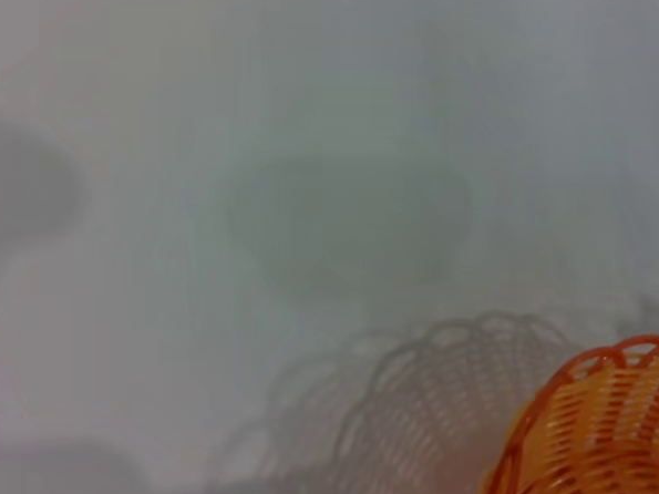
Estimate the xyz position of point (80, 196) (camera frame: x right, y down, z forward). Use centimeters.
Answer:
(-7.0, -1.4, 18.8)

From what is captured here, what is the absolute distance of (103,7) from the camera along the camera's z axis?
206 millimetres

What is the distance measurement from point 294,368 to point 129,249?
0.065m

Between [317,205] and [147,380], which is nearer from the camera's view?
[147,380]

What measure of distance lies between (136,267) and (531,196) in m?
0.196

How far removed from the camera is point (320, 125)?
0.813 ft

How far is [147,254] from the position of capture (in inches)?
7.73

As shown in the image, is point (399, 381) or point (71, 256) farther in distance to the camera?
point (399, 381)

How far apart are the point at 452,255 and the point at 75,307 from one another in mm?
152

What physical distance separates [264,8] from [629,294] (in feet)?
0.764

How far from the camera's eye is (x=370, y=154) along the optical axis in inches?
10.23

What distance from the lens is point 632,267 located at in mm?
357

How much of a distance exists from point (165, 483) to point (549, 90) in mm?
268

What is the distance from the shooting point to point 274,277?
221mm

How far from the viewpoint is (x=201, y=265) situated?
206mm

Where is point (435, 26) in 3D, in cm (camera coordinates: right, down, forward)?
(4.7, -9.8, 30.2)

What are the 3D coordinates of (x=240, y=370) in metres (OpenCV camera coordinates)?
(-0.027, 0.038, 0.206)

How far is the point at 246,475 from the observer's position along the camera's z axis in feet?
0.655

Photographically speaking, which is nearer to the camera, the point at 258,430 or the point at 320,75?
the point at 258,430

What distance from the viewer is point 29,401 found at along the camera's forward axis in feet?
0.554
